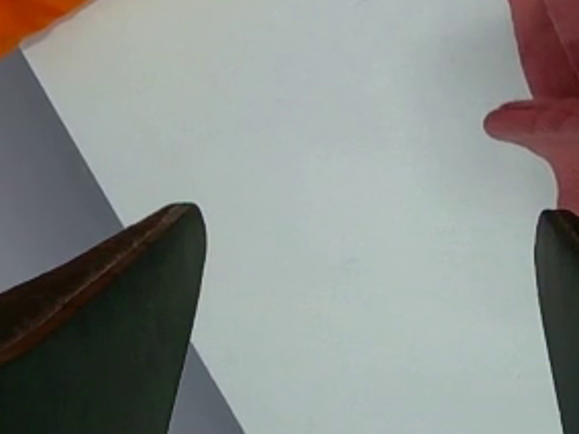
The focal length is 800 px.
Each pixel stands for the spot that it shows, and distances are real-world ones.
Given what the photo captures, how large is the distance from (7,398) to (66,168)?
352 millimetres

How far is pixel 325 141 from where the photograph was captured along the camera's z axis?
263 millimetres

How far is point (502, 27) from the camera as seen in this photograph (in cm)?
19.4

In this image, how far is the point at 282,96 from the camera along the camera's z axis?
0.264 meters

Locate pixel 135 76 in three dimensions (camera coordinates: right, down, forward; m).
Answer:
(-0.059, -0.055, 0.314)

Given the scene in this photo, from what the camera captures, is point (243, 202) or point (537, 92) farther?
point (243, 202)

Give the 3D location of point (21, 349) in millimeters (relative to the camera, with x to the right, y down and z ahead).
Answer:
(-27, 13, 87)

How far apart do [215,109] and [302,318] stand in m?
0.095

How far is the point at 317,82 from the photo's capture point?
24.9 cm

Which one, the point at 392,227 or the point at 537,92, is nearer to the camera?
the point at 537,92

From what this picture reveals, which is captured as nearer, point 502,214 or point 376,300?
point 502,214

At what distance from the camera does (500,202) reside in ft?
0.745

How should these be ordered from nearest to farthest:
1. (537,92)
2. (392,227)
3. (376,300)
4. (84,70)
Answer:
(537,92) < (392,227) < (376,300) < (84,70)

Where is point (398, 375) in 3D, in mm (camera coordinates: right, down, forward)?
(42, 60, 309)

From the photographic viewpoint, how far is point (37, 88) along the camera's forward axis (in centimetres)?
41.0

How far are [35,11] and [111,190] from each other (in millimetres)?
103

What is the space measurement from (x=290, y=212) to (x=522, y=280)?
94 millimetres

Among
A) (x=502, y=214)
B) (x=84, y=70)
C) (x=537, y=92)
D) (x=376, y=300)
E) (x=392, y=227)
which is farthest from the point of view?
(x=84, y=70)

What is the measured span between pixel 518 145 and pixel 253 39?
0.313ft

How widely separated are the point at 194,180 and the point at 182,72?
0.051 m

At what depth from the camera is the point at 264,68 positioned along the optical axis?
0.859 feet

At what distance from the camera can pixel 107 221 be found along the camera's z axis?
430 millimetres

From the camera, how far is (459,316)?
0.876ft
